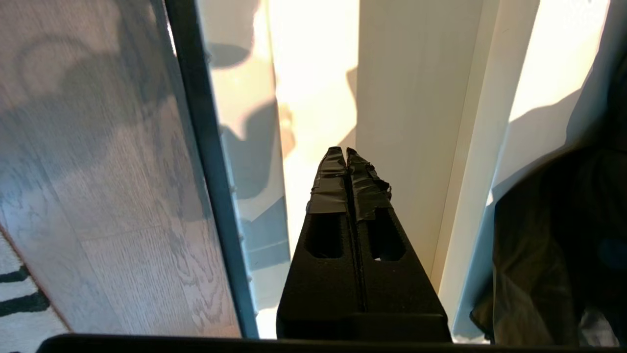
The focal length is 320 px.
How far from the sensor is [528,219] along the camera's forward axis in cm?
14.0

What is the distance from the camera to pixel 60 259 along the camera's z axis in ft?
1.704

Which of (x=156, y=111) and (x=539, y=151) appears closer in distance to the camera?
(x=539, y=151)

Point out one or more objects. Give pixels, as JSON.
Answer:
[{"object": "dark bar handle", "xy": [206, 162]}]

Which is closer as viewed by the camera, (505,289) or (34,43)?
(505,289)

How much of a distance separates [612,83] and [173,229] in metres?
0.594

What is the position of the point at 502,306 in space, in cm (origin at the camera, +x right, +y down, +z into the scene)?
(8.7, 5.9, 14.5)

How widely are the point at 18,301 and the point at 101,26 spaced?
0.472 m

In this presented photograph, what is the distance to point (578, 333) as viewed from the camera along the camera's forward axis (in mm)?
125

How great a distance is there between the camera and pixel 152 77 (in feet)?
1.471

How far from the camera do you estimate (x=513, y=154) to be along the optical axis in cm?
14.1

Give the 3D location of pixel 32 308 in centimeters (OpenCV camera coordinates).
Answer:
(-48.6, 22.1, 53.5)

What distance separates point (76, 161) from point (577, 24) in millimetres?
574

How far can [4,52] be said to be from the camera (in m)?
0.385

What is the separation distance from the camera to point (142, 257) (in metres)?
0.571

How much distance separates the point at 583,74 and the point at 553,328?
105 millimetres

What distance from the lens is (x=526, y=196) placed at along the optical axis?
14.4 centimetres

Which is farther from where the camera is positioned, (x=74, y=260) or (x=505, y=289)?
(x=74, y=260)
